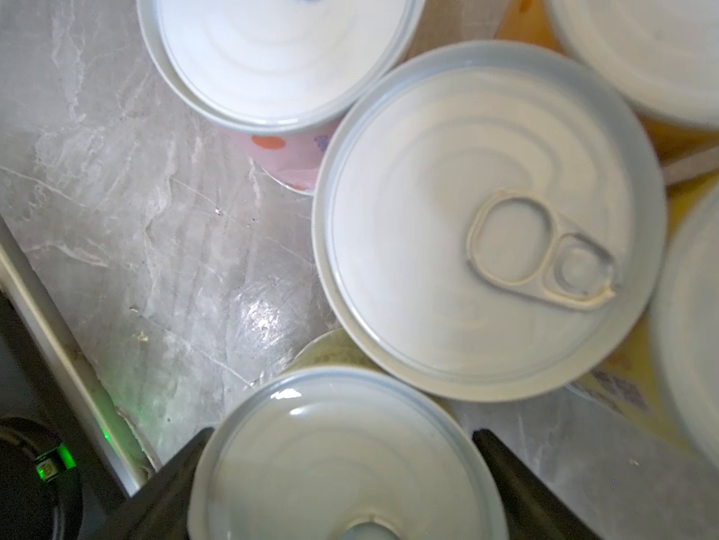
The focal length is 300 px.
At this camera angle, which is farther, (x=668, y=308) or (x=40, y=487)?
(x=40, y=487)

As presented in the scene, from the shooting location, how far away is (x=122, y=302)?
13.8cm

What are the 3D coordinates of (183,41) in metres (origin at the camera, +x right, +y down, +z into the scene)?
(-0.046, -0.055, 0.075)

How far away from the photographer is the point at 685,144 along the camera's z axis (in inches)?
2.80

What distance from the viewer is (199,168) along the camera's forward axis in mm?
137

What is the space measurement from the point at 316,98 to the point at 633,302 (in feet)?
0.267

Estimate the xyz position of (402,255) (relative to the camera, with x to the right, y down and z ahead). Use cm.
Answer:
(1.0, -0.3, 7.0)

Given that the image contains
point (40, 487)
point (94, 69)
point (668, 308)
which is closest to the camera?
point (668, 308)

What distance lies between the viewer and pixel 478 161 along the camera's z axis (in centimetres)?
7.0

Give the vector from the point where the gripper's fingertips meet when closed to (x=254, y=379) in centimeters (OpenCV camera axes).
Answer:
(-4.2, -0.5, 3.9)

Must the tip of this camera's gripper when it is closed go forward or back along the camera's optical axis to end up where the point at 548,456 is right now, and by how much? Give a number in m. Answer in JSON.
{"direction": "forward", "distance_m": 0.031}

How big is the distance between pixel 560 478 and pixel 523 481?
74 millimetres

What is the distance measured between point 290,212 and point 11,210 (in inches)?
5.82

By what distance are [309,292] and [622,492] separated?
143 millimetres

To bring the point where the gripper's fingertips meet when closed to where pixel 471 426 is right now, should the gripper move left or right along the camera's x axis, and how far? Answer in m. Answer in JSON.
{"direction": "right", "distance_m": 0.051}

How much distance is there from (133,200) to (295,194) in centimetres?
8.1

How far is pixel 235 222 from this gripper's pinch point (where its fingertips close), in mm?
97

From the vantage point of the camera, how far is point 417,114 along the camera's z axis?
0.228 ft

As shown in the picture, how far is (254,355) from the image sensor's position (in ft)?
0.440

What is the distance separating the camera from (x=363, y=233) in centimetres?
7.1

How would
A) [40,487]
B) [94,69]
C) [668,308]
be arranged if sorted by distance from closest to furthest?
[668,308], [40,487], [94,69]

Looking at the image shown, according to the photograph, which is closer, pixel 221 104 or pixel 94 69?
pixel 221 104

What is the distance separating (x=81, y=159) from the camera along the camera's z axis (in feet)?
0.462

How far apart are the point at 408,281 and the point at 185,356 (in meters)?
0.119

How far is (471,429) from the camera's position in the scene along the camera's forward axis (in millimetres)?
128

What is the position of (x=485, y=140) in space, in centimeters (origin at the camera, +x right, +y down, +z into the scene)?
(2.7, -2.7, 6.9)

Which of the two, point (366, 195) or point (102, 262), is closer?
point (366, 195)
